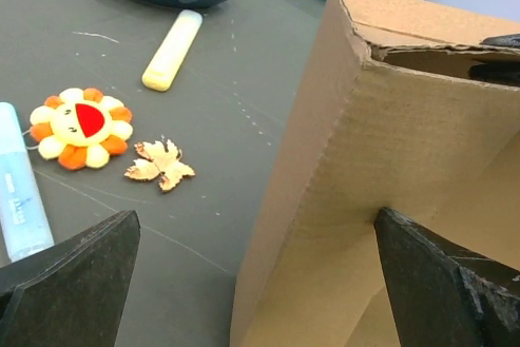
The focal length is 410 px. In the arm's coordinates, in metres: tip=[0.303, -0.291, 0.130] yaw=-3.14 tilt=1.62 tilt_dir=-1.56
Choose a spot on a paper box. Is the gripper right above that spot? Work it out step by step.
Paper box: at (390, 127)
Going straight down, the gripper lands at: (211, 337)
Gap right in the picture ≈ 0.027 m
Gap up in the picture ≈ -0.001 m
Picture right, in the arm's axes = (cos(yaw), sin(yaw)) = (cos(-3.14), sin(-3.14)) = (-1.000, -0.002)
Picture up, in the arm's axes = (-sin(yaw), cos(yaw)) = (0.002, -1.000)
Move = gap right × picture right + gap up × picture up = 0.027 × (-1.000, -0.002) + (-0.001) × (0.002, -1.000) = (-0.027, 0.001) m
Goal = tip + move = (0.303, -0.291) + (-0.027, 0.001) = (0.276, -0.290) m
Length of the move = √((-0.027)² + 0.001²) = 0.027 m
Lined up (within 0.02 m)? 0.027 ≥ 0.02, so no
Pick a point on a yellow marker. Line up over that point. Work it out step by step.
Yellow marker: at (158, 76)
Going straight down, the gripper lands at: (211, 337)
Gap right in the picture ≈ -0.063 m
Gap up in the picture ≈ 0.198 m
Picture right, in the arm's axes = (cos(yaw), sin(yaw)) = (cos(-3.14), sin(-3.14)) = (-1.000, -0.002)
Picture up, in the arm's axes = (-sin(yaw), cos(yaw)) = (0.002, -1.000)
Move = gap right × picture right + gap up × picture up = -0.063 × (-1.000, -0.002) + 0.198 × (0.002, -1.000) = (0.063, -0.198) m
Goal = tip + move = (0.303, -0.291) + (0.063, -0.198) = (0.366, -0.489) m
Length of the move = √(0.063² + (-0.198)²) = 0.208 m
Lined up to begin with (within 0.02 m)? 0.208 ≥ 0.02, so no
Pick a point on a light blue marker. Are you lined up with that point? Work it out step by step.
Light blue marker: at (22, 218)
Going straight down, the gripper lands at: (211, 337)
Gap right in the picture ≈ -0.115 m
Gap up in the picture ≈ 0.048 m
Picture right, in the arm's axes = (cos(yaw), sin(yaw)) = (cos(-3.14), sin(-3.14)) = (-1.000, -0.002)
Picture up, in the arm's axes = (-sin(yaw), cos(yaw)) = (0.002, -1.000)
Move = gap right × picture right + gap up × picture up = -0.115 × (-1.000, -0.002) + 0.048 × (0.002, -1.000) = (0.115, -0.048) m
Goal = tip + move = (0.303, -0.291) + (0.115, -0.048) = (0.418, -0.339) m
Length of the move = √(0.115² + (-0.048)²) = 0.125 m
Lined up (within 0.02 m)? 0.125 ≥ 0.02, so no
